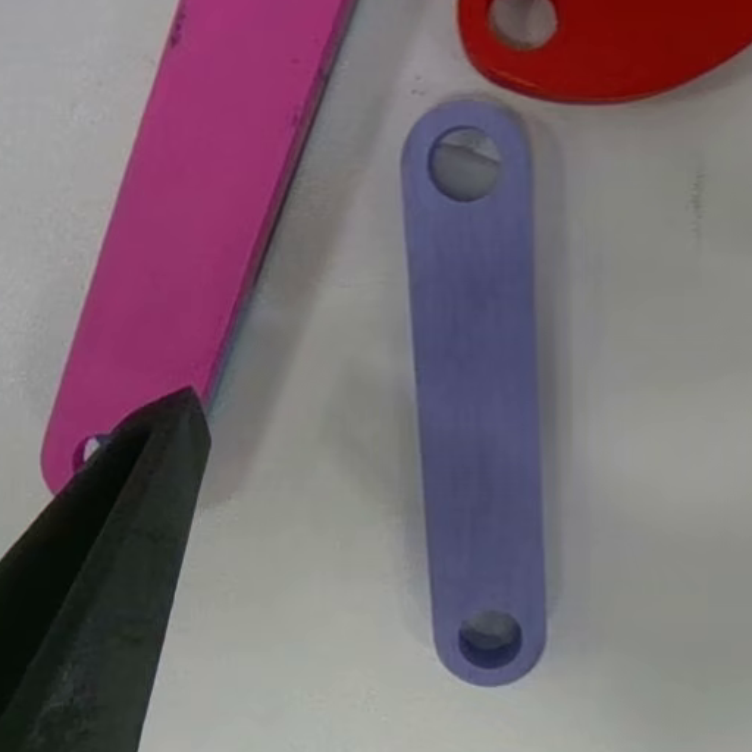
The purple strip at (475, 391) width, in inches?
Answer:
0.7 in
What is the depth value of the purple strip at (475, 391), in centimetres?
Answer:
14.2 cm
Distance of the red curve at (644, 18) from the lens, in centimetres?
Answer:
12.9 cm
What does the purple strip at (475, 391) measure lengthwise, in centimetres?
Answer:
9.0 cm
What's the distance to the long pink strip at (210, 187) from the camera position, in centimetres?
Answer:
12.9 cm
